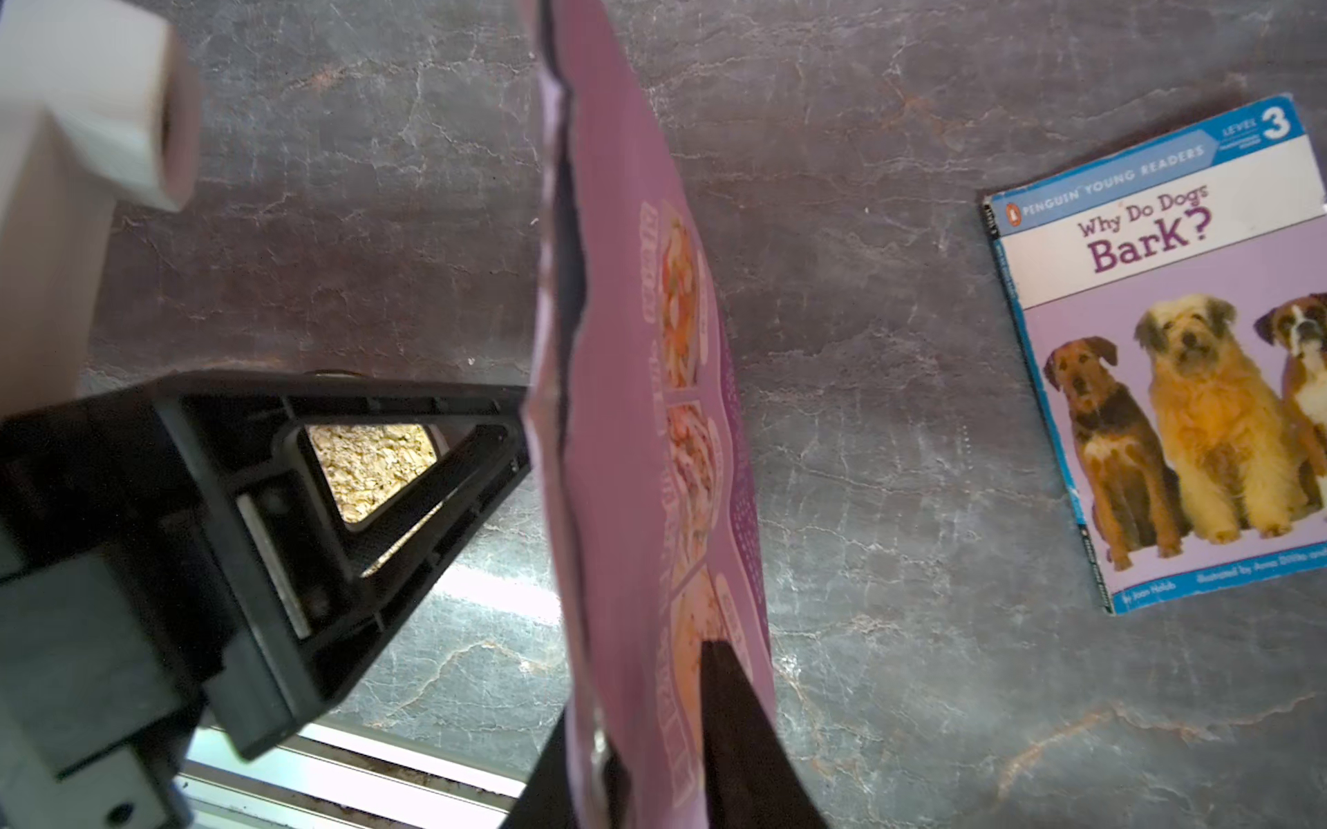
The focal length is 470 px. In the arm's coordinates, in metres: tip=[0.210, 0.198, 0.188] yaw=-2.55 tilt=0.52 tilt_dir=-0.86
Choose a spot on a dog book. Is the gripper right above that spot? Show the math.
Dog book: at (1163, 251)
Spot straight below the gripper: (678, 517)
Offset right in the image: about 0.263 m
Offset up in the image: about 0.141 m
Image right, in the arm's axes = (cos(yaw), sin(yaw)) = (cos(-2.55), sin(-2.55)) = (-0.830, -0.558)
Image up, in the arm's axes = (-sin(yaw), cos(yaw)) = (0.558, -0.830)
Move = offset right * image right + offset up * image up = 0.263 * (-0.830, -0.558) + 0.141 * (0.558, -0.830) = (-0.140, -0.264) m
Target = tip + move = (0.210, 0.198) + (-0.140, -0.264) = (0.070, -0.066) m
Distance to move = sqrt((-0.140)^2 + (-0.264)^2) = 0.299 m
Lined up (within 0.02 m)? 0.299 >= 0.02, so no
